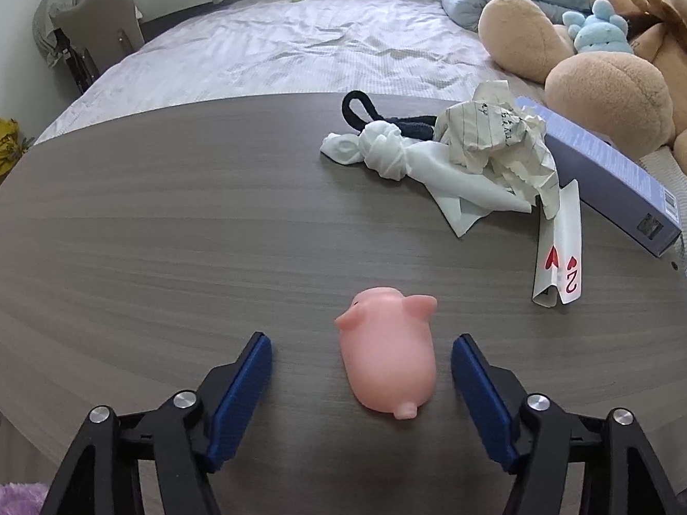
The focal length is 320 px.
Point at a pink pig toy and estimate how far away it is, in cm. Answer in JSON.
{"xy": [391, 355], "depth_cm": 9.9}
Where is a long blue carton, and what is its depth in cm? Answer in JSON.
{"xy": [615, 185], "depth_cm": 15.1}
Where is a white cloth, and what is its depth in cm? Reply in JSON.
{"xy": [414, 169], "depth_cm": 16.3}
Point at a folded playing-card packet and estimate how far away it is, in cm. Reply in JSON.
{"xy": [559, 261], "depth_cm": 12.9}
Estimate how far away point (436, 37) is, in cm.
67.0
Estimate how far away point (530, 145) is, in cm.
14.0
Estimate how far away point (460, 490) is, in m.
0.091
